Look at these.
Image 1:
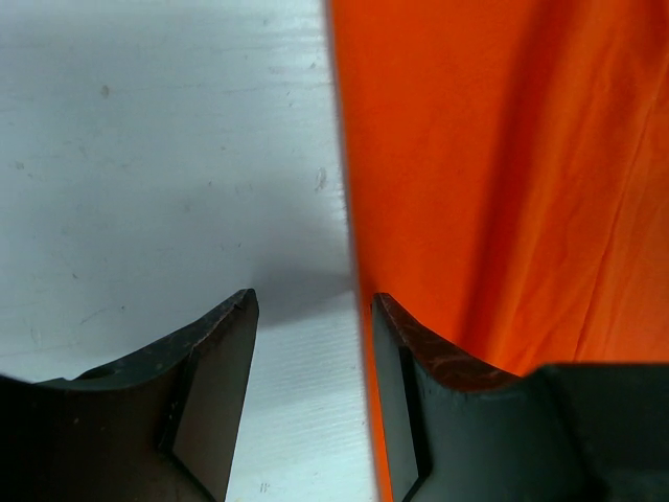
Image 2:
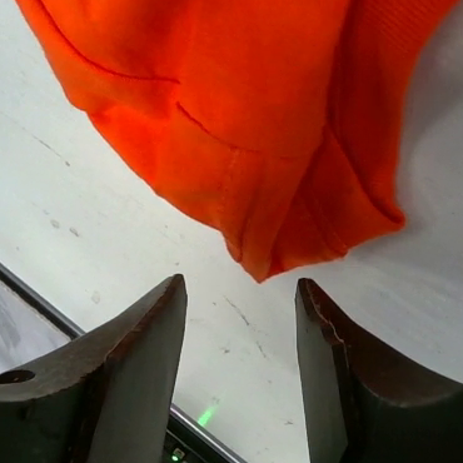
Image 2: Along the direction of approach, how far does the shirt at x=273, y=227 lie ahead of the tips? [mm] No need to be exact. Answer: 7 millimeters.
